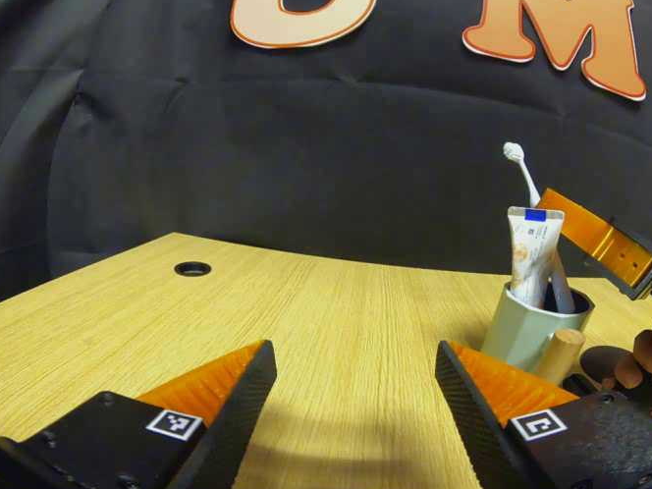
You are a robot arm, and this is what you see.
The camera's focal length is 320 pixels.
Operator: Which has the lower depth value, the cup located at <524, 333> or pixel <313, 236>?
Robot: The cup located at <524, 333>.
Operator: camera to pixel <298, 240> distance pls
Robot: Approximately 58.1 centimeters.
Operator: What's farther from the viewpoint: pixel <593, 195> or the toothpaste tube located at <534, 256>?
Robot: Pixel <593, 195>.
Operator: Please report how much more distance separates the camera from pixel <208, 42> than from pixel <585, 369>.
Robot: Approximately 21.2 centimeters.
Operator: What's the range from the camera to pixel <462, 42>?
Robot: Approximately 35.7 centimeters.
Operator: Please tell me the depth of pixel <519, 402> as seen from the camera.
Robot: Approximately 8.4 centimeters.
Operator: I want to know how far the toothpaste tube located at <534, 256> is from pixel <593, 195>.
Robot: Approximately 37.2 centimeters.
